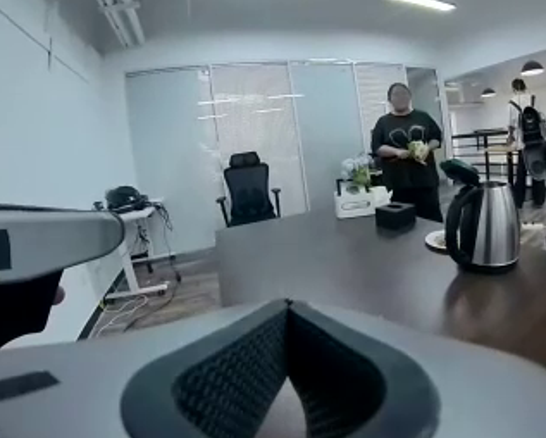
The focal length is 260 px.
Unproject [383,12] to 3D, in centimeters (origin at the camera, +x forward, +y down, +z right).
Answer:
(320.7, -333.1, 178.7)

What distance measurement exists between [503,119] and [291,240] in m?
5.23

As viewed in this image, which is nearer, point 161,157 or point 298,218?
point 298,218

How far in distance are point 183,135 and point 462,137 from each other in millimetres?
4874

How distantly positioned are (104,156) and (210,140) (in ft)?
4.17

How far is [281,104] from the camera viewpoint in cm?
328.8

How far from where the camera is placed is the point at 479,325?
1.228 feet

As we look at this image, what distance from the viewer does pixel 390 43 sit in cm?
349.7

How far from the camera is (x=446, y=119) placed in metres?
4.08

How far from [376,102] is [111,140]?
12.539ft

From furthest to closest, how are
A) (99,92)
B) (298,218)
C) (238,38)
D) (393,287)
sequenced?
(238,38), (99,92), (298,218), (393,287)

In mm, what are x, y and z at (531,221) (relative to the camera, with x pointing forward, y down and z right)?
(2087, 145, 2779)

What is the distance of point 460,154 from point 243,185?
4422 millimetres

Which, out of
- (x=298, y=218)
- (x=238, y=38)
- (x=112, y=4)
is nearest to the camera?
(x=298, y=218)

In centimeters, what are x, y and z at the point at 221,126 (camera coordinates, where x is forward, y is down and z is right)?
(315.3, -115.8, -67.4)

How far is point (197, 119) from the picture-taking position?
3.06 metres

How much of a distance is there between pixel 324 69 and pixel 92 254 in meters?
3.97

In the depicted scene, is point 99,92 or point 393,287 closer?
point 393,287

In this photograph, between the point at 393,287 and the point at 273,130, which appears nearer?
the point at 393,287

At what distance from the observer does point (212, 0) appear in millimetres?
2702

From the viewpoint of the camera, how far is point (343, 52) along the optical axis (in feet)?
10.95

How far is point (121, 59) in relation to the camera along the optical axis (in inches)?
103.46

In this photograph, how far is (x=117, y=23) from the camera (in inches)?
80.11
